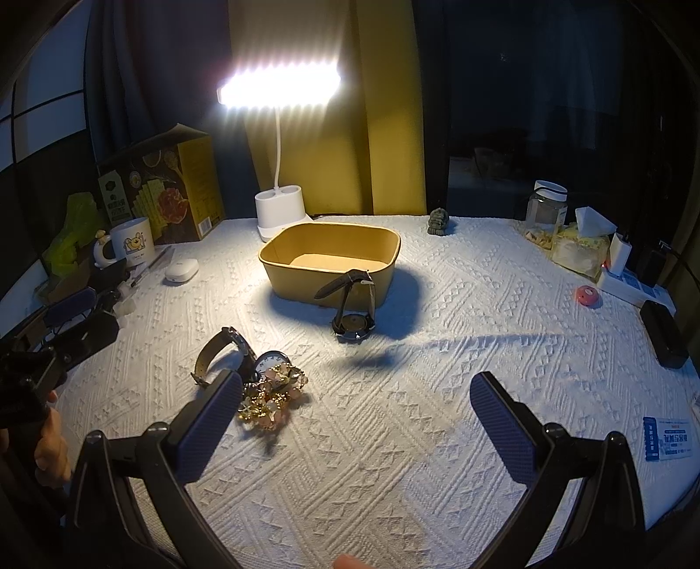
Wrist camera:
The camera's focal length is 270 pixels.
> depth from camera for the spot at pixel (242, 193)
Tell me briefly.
About 22.2 inches from the camera.
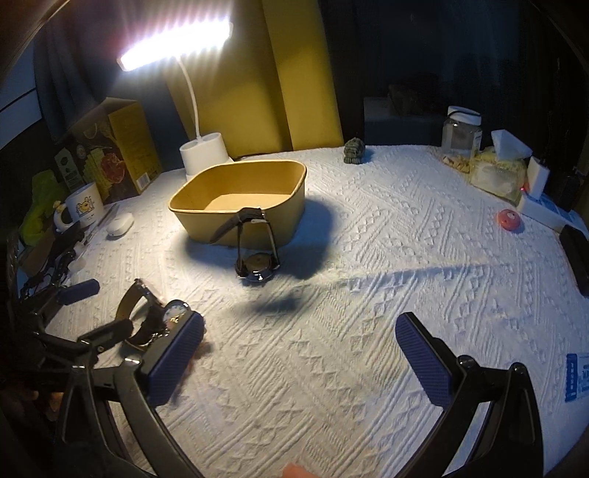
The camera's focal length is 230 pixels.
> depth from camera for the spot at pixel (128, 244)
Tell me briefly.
About 11.5 inches from the camera.
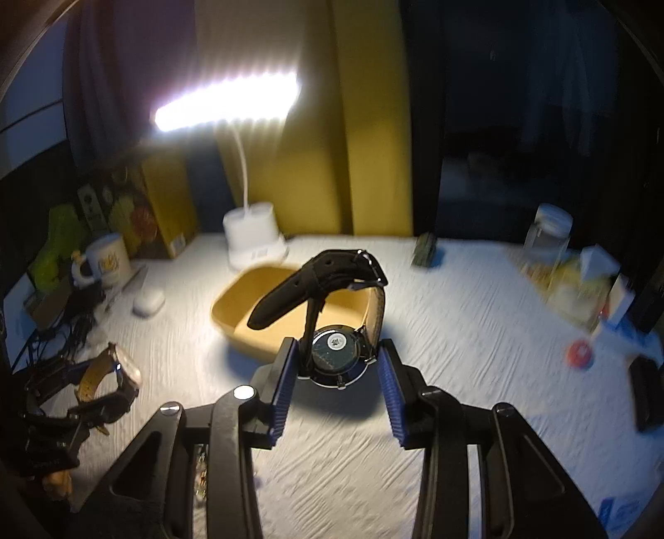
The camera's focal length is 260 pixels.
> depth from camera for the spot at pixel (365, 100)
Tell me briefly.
About 11.6 inches from the camera.
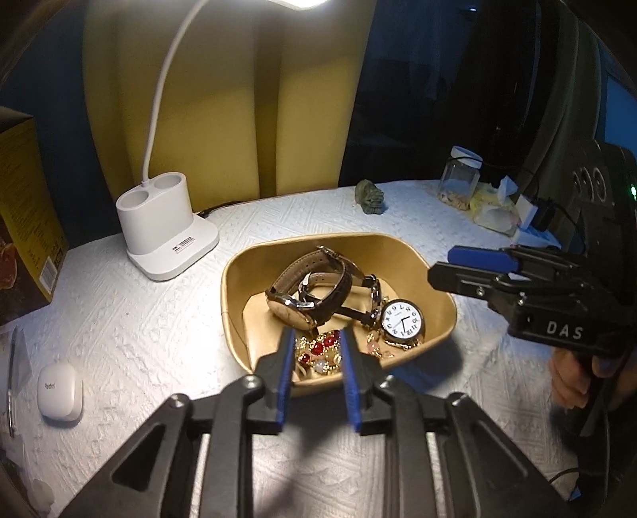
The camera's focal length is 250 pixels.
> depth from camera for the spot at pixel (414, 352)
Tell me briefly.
About 5.3 inches from the camera.
